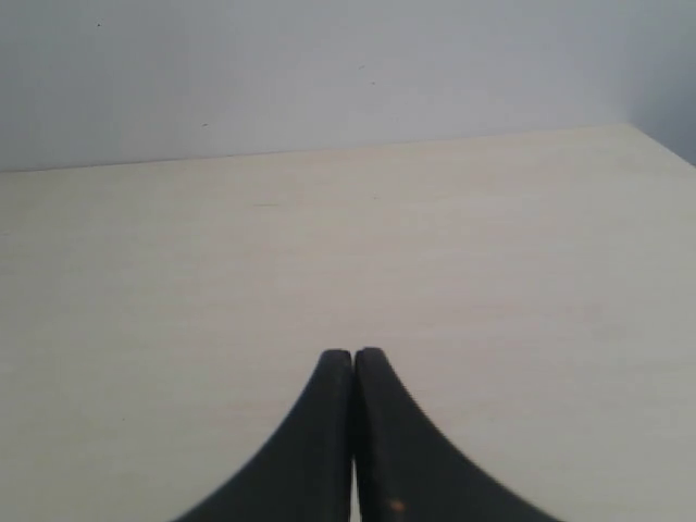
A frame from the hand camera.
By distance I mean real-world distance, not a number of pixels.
Distance (the spot at pixel (169, 367), the spot at pixel (683, 92)): 70 centimetres
closest between the spot at pixel (683, 92) and the spot at pixel (288, 426): the spot at pixel (288, 426)
front-most of the spot at pixel (398, 315), the spot at pixel (355, 90): the spot at pixel (398, 315)
distance from camera to the spot at pixel (169, 367): 39 centimetres
the spot at pixel (276, 152) depth (from camera): 71 centimetres
the spot at pixel (570, 72) depth: 67 centimetres
Euclidean distance the spot at pixel (276, 152) to the spot at pixel (355, 90): 13 centimetres
